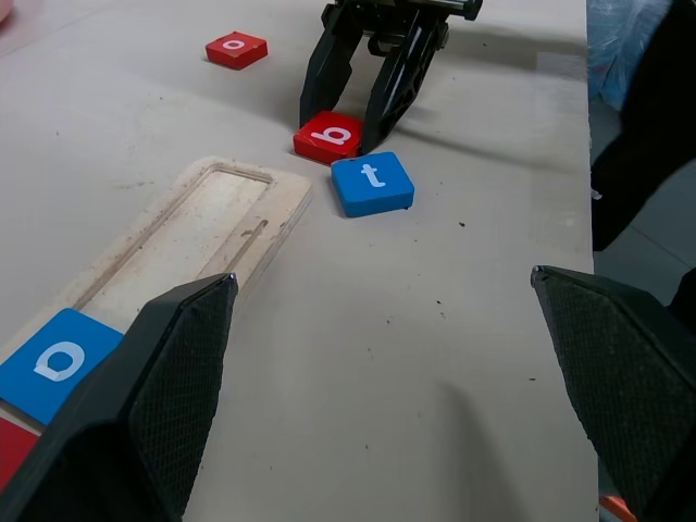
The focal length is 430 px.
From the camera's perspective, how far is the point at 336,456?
0.119 metres

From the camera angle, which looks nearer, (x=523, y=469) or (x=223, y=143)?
(x=523, y=469)

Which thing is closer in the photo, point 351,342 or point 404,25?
point 351,342

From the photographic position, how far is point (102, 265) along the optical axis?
164 millimetres

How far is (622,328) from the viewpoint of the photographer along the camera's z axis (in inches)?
2.76

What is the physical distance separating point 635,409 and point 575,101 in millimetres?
245

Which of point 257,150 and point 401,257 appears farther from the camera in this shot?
point 257,150

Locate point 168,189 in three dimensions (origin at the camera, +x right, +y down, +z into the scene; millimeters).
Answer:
(-83, -33, 196)

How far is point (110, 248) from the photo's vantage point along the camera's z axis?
0.171m

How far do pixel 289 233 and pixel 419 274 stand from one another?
56 millimetres

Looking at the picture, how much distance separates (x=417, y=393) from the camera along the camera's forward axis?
131 mm

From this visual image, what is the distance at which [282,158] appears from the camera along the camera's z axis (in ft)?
0.706

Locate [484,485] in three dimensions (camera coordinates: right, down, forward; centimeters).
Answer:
(3.6, 6.0, 11.3)

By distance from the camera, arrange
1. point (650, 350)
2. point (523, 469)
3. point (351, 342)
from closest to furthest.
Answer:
point (650, 350) < point (523, 469) < point (351, 342)

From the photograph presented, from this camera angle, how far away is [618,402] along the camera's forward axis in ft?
0.234

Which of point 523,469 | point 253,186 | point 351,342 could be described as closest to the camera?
point 523,469

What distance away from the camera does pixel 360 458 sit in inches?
4.66

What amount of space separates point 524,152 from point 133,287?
19.4cm

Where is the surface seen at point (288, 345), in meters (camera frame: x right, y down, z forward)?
(-0.020, 0.028, 0.143)

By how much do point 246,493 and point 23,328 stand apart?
0.324 feet

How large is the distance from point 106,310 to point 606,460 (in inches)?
6.07

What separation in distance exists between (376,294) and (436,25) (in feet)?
0.480

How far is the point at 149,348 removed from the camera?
0.066 metres
